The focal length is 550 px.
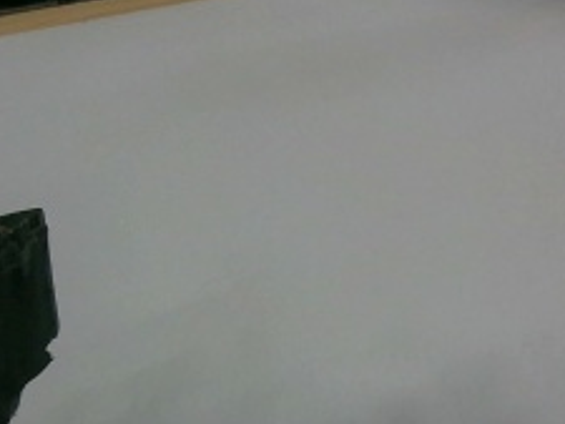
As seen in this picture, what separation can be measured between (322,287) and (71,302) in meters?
0.095

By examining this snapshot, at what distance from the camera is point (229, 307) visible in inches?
7.94

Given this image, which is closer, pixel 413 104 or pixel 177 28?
pixel 413 104

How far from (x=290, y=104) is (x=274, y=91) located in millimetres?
18

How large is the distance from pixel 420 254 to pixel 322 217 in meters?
0.045

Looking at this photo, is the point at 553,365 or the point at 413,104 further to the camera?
the point at 413,104

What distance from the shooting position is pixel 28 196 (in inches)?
9.74

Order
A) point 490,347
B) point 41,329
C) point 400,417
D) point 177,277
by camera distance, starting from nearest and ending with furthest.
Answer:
point 41,329 → point 400,417 → point 490,347 → point 177,277

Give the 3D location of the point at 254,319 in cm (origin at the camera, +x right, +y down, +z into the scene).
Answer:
(-1.0, 3.9, 19.7)

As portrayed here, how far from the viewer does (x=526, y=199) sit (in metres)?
0.250

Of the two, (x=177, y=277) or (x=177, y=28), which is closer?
(x=177, y=277)

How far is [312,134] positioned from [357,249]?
8.7 cm

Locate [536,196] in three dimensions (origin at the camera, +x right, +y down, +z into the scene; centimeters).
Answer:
(11.6, -0.7, 25.2)

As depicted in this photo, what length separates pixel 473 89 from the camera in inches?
12.90

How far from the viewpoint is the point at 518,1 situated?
43.8cm

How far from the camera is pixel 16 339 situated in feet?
0.253

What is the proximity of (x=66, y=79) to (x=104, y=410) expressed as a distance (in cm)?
23.2

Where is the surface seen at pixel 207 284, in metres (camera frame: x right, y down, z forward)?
(-0.029, 0.028, 0.209)

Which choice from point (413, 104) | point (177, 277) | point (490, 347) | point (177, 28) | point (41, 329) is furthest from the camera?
point (177, 28)

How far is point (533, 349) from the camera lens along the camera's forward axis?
0.621ft

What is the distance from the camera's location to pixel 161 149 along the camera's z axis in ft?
0.910

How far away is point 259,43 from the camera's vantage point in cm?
37.5

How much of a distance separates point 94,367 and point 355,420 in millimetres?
88
